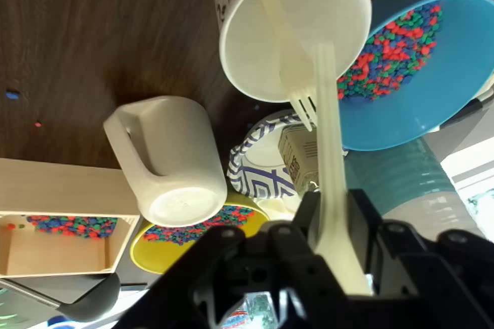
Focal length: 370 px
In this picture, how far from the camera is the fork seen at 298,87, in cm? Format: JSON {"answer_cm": 23.2}
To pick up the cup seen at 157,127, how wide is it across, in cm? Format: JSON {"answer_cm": 8.8}
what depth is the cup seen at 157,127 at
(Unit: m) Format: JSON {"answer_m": 0.336}
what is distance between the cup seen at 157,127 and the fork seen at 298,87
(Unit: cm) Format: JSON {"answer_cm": 15.9}
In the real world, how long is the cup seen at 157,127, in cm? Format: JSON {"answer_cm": 12.4}
